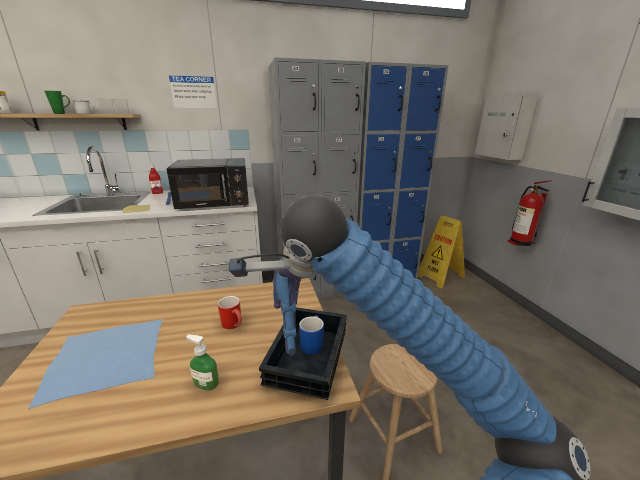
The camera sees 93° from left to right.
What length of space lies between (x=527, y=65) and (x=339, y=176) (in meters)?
1.670

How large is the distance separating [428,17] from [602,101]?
4.509ft

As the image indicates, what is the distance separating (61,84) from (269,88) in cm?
137.4

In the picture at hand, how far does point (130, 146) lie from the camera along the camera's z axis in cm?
225.5

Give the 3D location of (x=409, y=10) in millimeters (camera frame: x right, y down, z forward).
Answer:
(685, -1757, 2331)

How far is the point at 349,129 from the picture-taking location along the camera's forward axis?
2.143m

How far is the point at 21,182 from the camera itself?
217.9cm

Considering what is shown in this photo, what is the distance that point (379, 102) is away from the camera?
2123 millimetres

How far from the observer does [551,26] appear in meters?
2.116

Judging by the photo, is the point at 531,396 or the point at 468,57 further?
the point at 468,57

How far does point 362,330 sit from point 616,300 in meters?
1.589

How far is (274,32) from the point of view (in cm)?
220.3

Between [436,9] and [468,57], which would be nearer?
[436,9]

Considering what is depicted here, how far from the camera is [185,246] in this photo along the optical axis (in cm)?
204.8

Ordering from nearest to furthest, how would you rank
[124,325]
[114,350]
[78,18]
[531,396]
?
[531,396] < [114,350] < [124,325] < [78,18]

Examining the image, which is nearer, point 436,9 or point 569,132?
point 569,132

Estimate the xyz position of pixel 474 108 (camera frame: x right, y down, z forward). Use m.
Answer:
(1.415, -1.204, 2.789)

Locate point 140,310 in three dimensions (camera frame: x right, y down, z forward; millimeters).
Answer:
(-721, 283, 1224)

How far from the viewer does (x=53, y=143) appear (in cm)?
213.8

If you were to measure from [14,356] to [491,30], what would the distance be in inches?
169.84

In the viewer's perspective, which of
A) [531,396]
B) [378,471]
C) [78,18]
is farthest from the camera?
[78,18]

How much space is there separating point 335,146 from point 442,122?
1.237m

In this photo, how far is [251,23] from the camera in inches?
84.66
